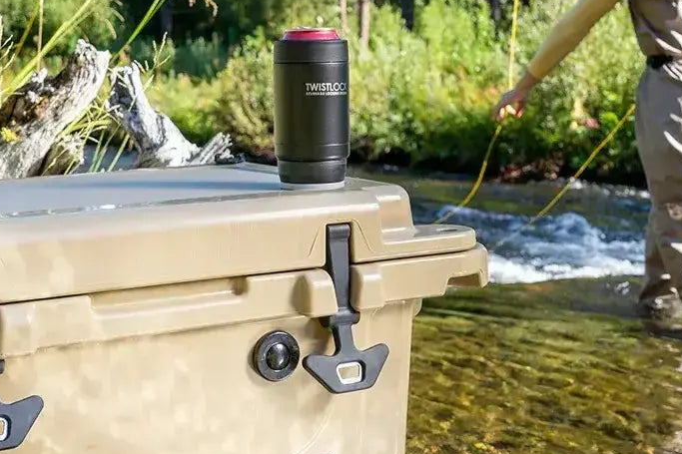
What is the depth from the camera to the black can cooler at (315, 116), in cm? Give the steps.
Edge pixels: (311, 28), (310, 184)
Real span across the view: about 25.0 cm
Apparent span = sqrt((311 - 310)^2 + (184 - 28)^2) = 156 px
Focal length: about 1140 px
Distance = focal length * real span / apparent span = 1140 * 25.0 / 156 = 182.7 cm
